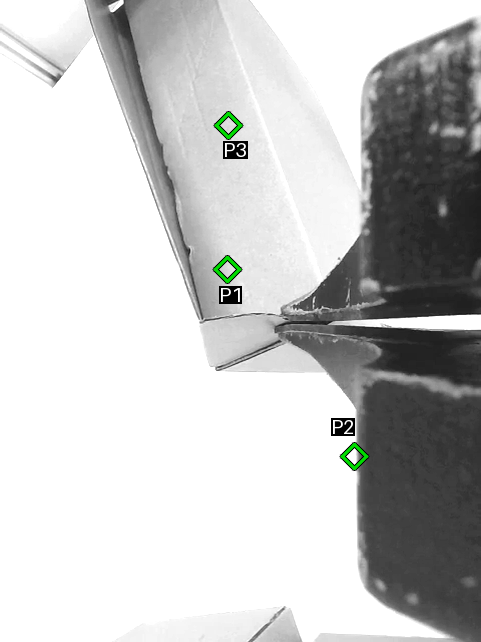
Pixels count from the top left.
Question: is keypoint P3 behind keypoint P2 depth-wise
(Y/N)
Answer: N

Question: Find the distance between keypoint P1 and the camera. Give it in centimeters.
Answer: 18.3cm

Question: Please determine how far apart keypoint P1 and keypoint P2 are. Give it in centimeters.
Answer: 21.1cm

